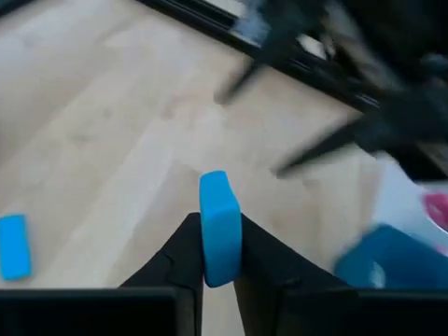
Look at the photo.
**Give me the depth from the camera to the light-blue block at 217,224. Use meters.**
Approximately 0.080 meters

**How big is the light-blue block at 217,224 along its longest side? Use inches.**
Approximately 1.4 inches

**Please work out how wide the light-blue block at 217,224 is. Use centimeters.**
Approximately 1.1 centimeters

